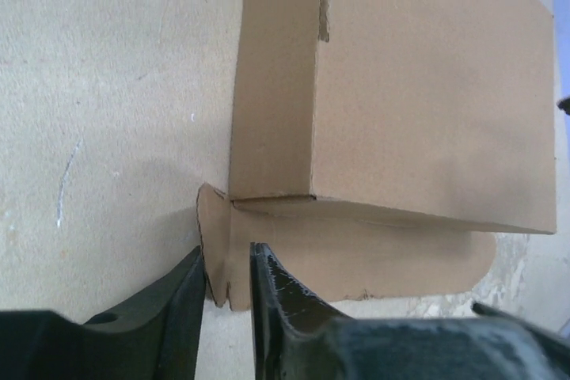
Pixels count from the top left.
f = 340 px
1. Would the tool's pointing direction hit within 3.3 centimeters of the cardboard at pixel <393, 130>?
no
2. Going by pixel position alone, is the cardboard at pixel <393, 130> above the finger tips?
yes
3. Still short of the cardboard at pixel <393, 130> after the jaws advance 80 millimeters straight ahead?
no
